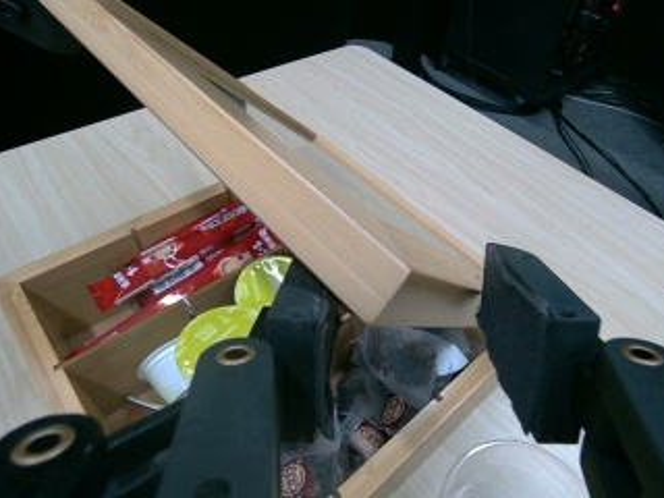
Depth to pixel (x=289, y=28), please. [centimeters] Digits only.
Answer: 115.6
What is the Euclidean distance between pixel (x=81, y=382) and pixel (x=256, y=382)? [centimeters] Digits only.
Answer: 23.1
Check whether the distance from the camera to pixel (x=81, y=382) is below 20cm. Answer yes or no.
Answer: No.
How much farther into the scene does pixel (x=542, y=48) lie than pixel (x=422, y=370)? [centimeters] Digits only.
Answer: 126.6
In terms of depth, which comes first from the camera: pixel (x=563, y=96) or pixel (x=256, y=382)?
Answer: pixel (x=256, y=382)
